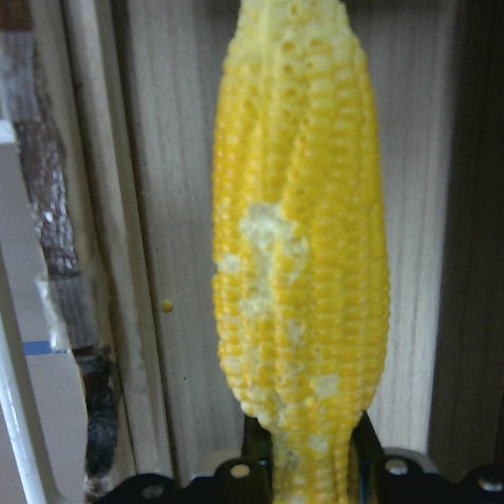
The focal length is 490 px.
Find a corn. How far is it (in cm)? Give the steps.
Position in the image: (301, 282)
Edges: (214, 250), (385, 250)
Size in pixels = 385 - 214 = 171 px
Actual size ~ 4.2 cm
Distance from the camera = focal length * actual size / size in pixels = 490 * 4.2 / 171 = 12.0 cm
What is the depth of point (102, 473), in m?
0.152
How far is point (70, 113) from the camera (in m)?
0.133
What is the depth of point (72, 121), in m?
0.135
